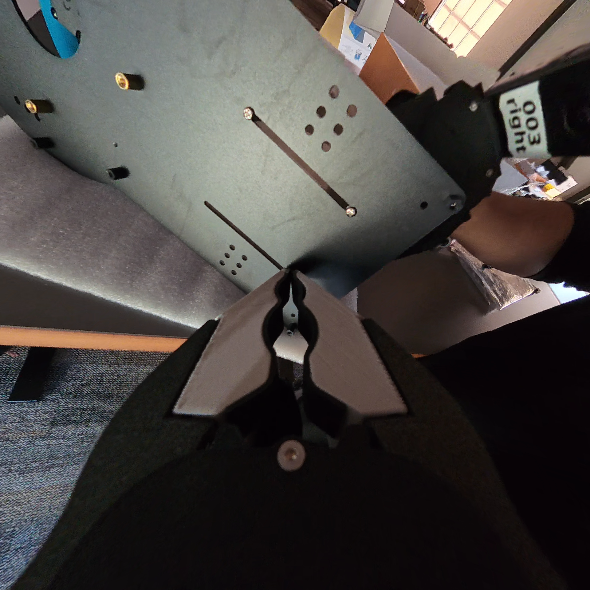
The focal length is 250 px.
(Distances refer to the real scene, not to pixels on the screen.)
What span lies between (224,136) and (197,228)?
61 millimetres

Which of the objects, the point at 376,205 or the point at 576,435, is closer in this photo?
the point at 376,205

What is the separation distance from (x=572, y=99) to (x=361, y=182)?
0.104 m

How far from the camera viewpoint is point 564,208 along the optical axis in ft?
0.905

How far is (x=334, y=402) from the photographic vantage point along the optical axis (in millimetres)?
67

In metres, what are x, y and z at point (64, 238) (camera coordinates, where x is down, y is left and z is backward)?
(-0.033, 0.136, -0.145)

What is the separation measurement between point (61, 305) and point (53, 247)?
1.41 inches

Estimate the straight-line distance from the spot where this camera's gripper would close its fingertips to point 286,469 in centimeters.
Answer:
11.4

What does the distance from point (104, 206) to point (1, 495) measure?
1183mm

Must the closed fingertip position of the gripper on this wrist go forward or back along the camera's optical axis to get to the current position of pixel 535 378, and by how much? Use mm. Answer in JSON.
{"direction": "forward", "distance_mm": 31}

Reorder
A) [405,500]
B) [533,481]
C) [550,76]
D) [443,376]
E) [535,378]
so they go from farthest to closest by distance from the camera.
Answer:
1. [443,376]
2. [535,378]
3. [533,481]
4. [550,76]
5. [405,500]

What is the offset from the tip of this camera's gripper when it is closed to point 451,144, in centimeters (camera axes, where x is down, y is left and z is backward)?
(-8.1, -9.9, -0.4)

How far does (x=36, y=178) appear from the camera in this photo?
0.503 ft

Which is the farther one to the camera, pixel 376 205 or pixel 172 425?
pixel 376 205

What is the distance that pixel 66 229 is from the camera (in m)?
0.148

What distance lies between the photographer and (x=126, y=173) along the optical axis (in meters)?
0.157

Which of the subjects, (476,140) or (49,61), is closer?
(49,61)

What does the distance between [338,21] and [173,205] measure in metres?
1.481

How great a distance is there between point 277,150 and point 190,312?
107 millimetres

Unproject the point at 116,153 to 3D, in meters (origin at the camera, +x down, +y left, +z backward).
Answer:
(-0.086, 0.109, -0.151)

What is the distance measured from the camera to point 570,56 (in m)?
0.117

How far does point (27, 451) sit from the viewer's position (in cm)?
82.0

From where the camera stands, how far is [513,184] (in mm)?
511

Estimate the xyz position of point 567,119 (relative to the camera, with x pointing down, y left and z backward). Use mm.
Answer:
(-85, -132, -120)

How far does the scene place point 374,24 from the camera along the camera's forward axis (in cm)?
57.5

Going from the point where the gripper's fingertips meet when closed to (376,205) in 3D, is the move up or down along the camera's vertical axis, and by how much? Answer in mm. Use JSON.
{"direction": "up", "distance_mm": 29}

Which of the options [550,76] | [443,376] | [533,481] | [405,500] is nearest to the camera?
[405,500]
